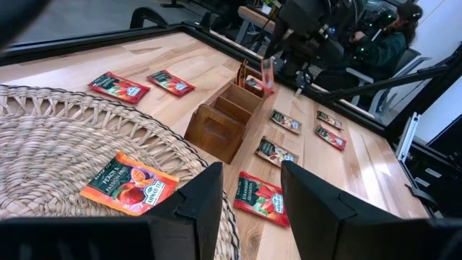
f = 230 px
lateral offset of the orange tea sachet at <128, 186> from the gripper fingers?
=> Left by 114 mm
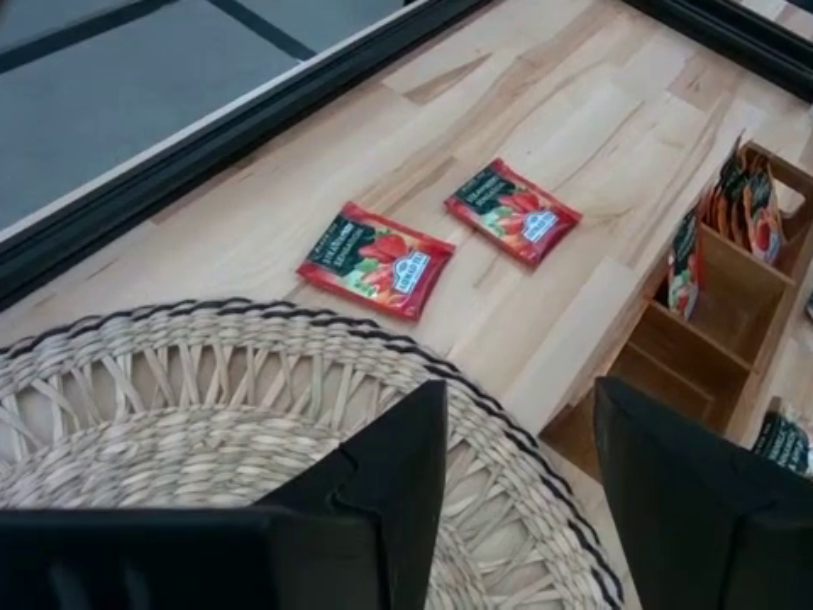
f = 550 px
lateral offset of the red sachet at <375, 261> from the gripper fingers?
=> Left by 70 mm
